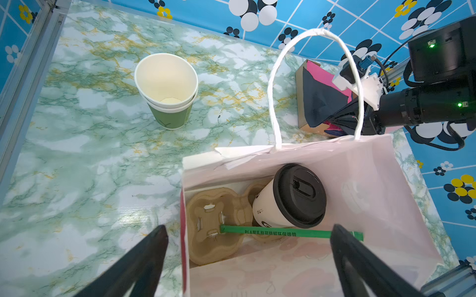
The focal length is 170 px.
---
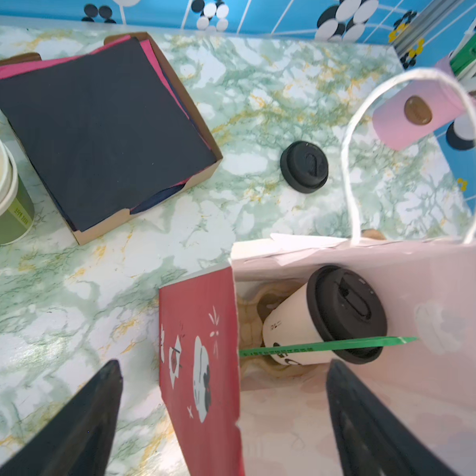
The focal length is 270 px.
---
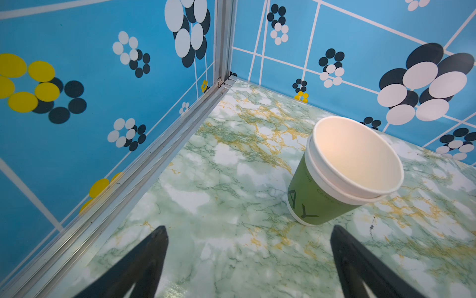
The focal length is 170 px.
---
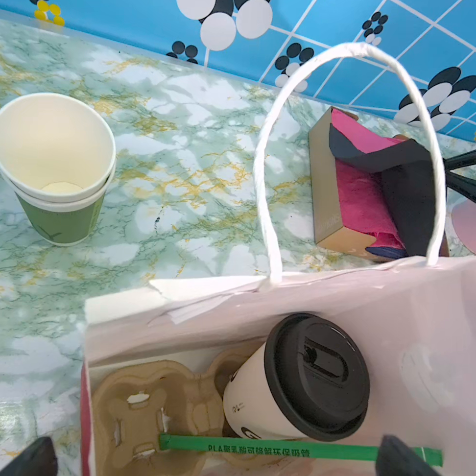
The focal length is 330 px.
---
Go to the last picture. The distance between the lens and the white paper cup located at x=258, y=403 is 10.0 inches.
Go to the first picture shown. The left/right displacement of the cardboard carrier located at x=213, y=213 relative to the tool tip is 2.4 inches left.
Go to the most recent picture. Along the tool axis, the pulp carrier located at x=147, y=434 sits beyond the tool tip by 5.8 inches.
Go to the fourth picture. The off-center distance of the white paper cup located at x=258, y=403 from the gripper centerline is 1.5 inches right.
